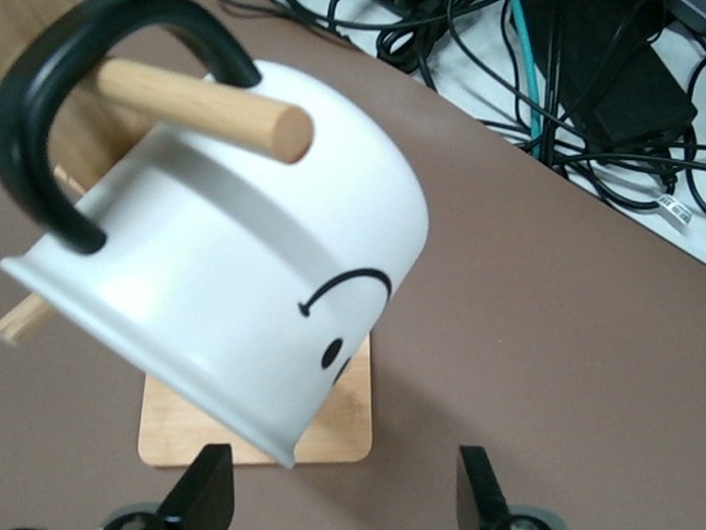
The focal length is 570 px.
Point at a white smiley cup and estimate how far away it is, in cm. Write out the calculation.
Pixel: (236, 271)
Opposite edges: (8, 76), (374, 321)
Size in the image = √((374 - 8)² + (321 - 76)²) = 440 px
Actual size ≈ 10.2 cm
Depth = focal length × actual size / size in the image = 570 × 10.2 / 440 = 13.2 cm
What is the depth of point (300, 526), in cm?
37.3
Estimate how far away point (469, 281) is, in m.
0.433
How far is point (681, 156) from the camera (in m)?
0.481
